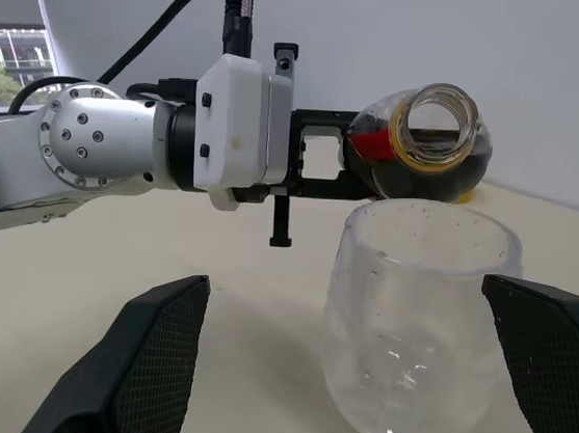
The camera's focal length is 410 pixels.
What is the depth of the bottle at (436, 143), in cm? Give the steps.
Actual size: about 7.1 cm
Opposite edges: (348, 165), (487, 132)
Size in pixels = sqrt((487 - 348)^2 + (165 - 132)^2) = 143 px
Distance from the camera = focal length * actual size / size in pixels = 410 * 7.1 / 143 = 20.4 cm
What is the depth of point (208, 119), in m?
0.192
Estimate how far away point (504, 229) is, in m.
0.168
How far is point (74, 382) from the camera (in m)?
0.061
